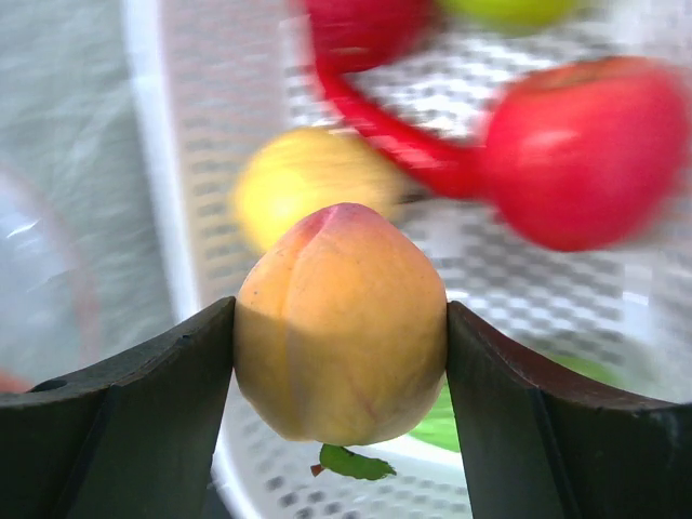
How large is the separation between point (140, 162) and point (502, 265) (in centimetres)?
28.9

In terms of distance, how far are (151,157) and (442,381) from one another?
0.982 ft

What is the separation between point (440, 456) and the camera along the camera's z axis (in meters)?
0.268

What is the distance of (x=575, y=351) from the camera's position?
0.225 metres

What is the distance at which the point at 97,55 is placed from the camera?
341 mm

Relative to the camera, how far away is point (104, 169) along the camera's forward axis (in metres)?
0.361

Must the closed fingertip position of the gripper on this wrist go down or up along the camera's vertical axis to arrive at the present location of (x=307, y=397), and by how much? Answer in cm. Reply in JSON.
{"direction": "down", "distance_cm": 2.1}

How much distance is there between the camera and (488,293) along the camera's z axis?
0.784 feet

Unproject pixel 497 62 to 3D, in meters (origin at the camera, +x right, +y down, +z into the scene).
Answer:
(0.073, -0.100, 0.216)

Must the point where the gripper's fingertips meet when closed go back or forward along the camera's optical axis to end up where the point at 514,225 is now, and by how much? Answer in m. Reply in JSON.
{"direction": "forward", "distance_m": 0.029}

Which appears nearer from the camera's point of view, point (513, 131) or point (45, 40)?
point (513, 131)

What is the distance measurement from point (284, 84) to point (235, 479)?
0.234 meters

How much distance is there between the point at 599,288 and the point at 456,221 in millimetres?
80

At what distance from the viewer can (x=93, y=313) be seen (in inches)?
15.88

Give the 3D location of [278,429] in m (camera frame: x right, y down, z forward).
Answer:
(-0.023, 0.052, 0.129)

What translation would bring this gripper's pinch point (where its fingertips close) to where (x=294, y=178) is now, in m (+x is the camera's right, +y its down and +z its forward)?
(-0.022, -0.055, 0.048)

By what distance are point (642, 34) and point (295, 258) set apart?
18.4 centimetres

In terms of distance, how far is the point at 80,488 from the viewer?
0.067m

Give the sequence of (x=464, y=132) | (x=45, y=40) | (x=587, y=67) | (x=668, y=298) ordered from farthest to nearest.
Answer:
(x=45, y=40)
(x=464, y=132)
(x=668, y=298)
(x=587, y=67)

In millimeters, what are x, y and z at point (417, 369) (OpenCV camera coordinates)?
(19, 33, 125)

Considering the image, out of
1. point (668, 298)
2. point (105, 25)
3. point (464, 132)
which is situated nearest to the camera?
point (668, 298)

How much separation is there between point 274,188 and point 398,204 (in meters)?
0.060

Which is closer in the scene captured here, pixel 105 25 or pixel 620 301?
pixel 620 301

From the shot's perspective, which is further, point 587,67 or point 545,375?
point 587,67

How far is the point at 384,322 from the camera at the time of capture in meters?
0.122

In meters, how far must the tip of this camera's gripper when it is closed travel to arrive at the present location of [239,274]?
0.112

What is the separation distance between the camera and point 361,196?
19.7 cm
